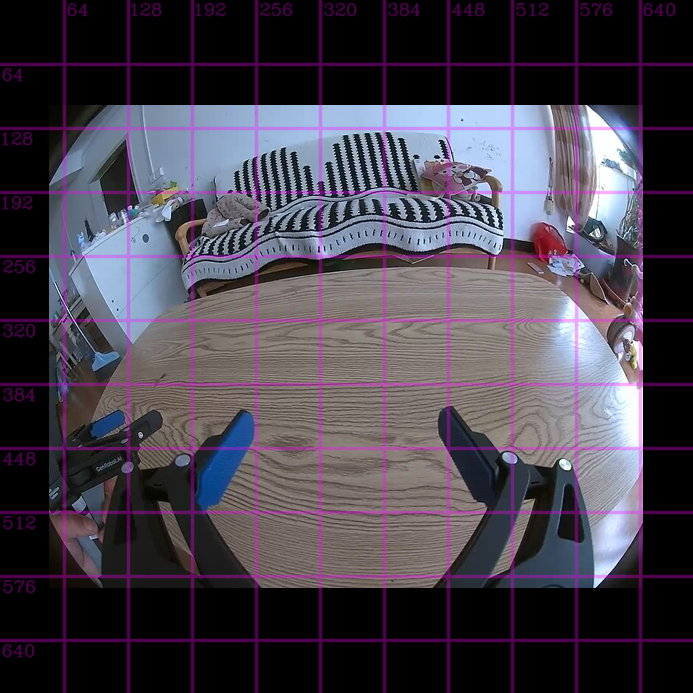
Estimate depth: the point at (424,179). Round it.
101 centimeters

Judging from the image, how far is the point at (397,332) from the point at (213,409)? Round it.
28 centimeters

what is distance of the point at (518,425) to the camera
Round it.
19 centimeters

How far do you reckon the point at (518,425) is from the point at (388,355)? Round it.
19 centimeters

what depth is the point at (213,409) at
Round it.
27 centimeters

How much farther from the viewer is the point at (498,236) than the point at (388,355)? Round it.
50 centimeters

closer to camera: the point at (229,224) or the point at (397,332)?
the point at (397,332)

